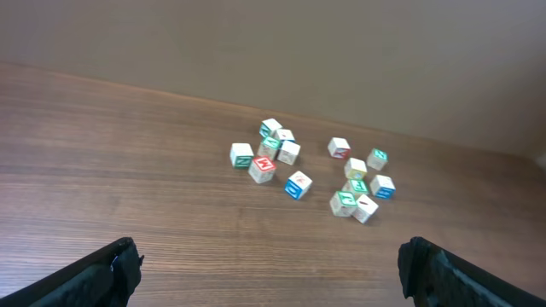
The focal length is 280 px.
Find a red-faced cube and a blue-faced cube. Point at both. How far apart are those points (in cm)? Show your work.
Red-faced cube: at (262, 169), depth ≈ 44.4 cm
Blue-faced cube: at (299, 183), depth ≈ 44.4 cm
Difference across the image ≈ 6.3 cm
Depth difference = 44.4 - 44.4 = 0.0 cm
Straight-line distance = √(difference across the image² + depth difference²) = √(6.3² + 0.0²) = 6.3 cm
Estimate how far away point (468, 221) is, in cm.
54.1
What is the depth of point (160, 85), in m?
0.570
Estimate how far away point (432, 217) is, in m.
0.520
